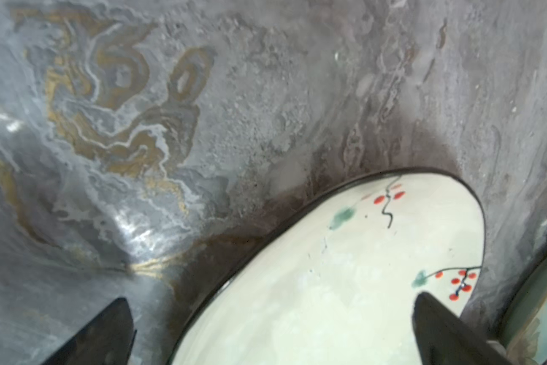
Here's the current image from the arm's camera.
Input: What is the depth value of the cream berry-painted plate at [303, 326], in mm? Return JSON.
Output: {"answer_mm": 156}
Input: Which way, and how far, should the hand shift sideways to be centered on the cream berry-painted plate, in mm? Return JSON. Count right as positive.
Output: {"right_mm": 17}
